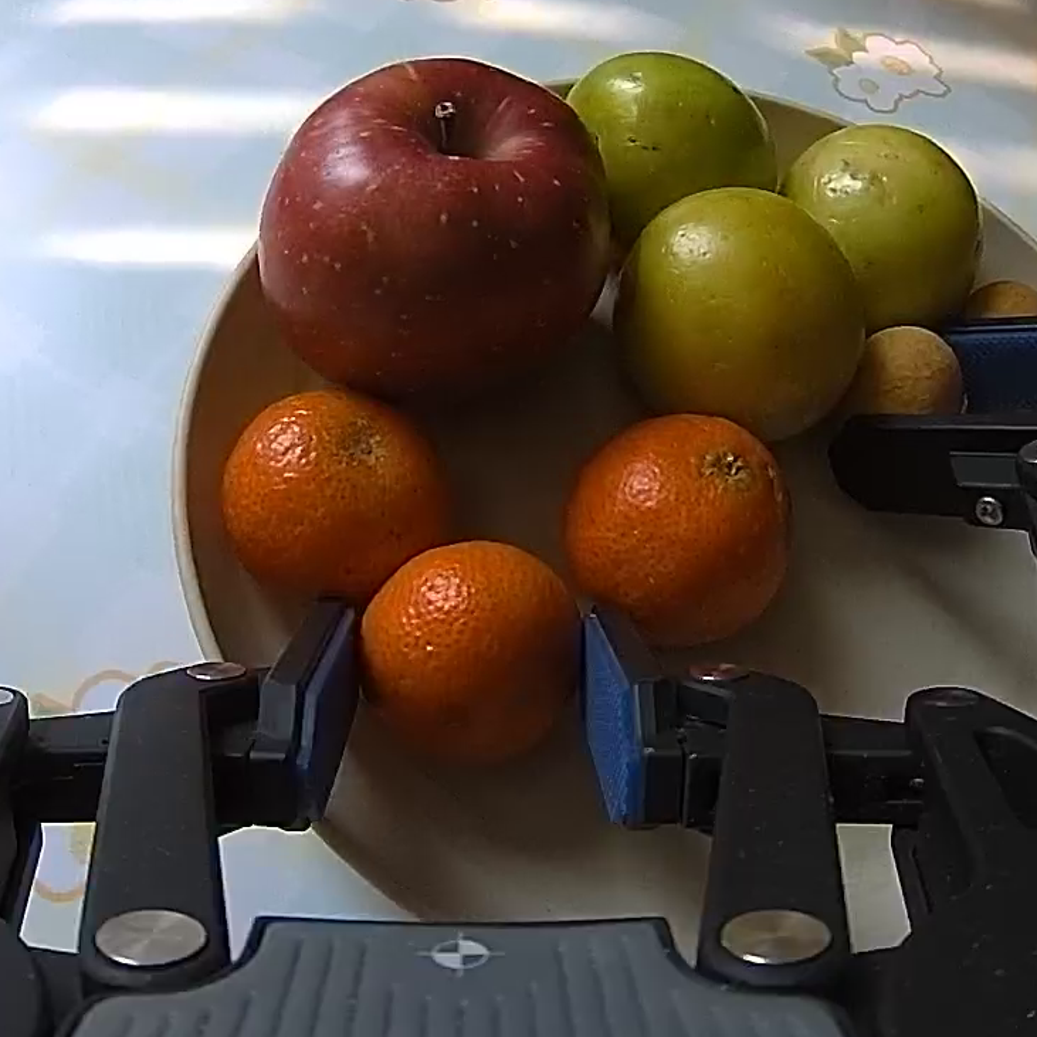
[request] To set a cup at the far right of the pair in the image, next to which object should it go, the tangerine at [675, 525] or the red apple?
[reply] the tangerine
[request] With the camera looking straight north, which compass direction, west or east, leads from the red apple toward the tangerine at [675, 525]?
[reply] east
